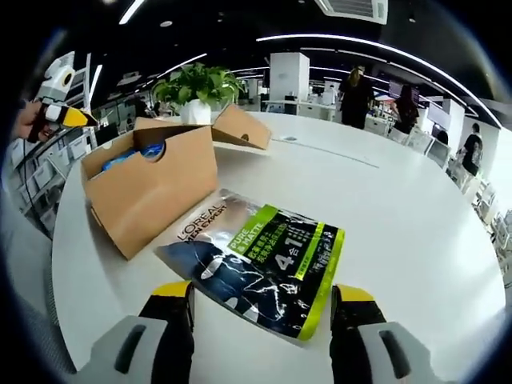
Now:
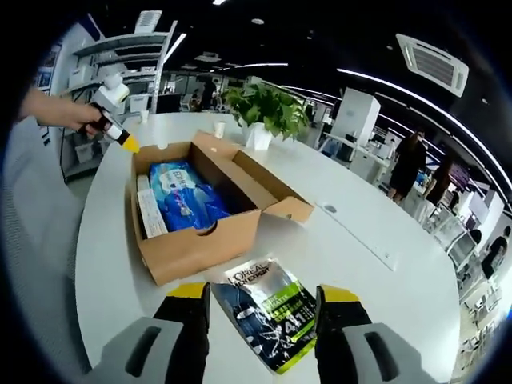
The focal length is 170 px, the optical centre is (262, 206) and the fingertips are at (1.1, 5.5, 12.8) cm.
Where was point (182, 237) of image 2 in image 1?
[130, 167]
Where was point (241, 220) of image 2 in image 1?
[191, 139]
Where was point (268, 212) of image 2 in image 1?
[219, 128]
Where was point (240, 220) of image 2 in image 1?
[190, 139]
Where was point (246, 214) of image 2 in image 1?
[194, 131]
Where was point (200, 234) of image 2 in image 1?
[150, 162]
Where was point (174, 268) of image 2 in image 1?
[136, 217]
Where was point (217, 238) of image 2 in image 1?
[171, 165]
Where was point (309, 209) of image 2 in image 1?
[266, 131]
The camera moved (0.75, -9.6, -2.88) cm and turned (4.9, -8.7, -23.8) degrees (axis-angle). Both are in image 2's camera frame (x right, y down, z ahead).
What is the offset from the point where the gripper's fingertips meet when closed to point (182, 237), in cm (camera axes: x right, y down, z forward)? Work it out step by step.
Match in image 1: (130, 167)
Lens distortion: too large to triangulate
Depth: about 15.9 cm
Right of the camera: about -8.3 cm
Down from the camera: about 3.2 cm
Offset = (right, down, depth) - fingertips = (-8.3, 3.2, 15.9) - (1.1, 5.5, 12.8) = (-9.4, -2.3, 3.1) cm
Between the fingers? no
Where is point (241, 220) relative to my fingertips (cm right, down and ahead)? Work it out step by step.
Match in image 1: (191, 139)
Lens distortion: too large to triangulate
Depth: about 20.5 cm
Right of the camera = (x - centre x) * depth / focal length = (241 - 262) * 20.5 / 170 = -2.5 cm
Down from the camera = (y - centre y) * depth / focal length = (220 - 206) * 20.5 / 170 = 1.7 cm
Offset = (right, down, depth) - fingertips = (-2.5, 1.7, 20.5) - (1.1, 5.5, 12.8) = (-3.6, -3.8, 7.7) cm
Between the fingers? no
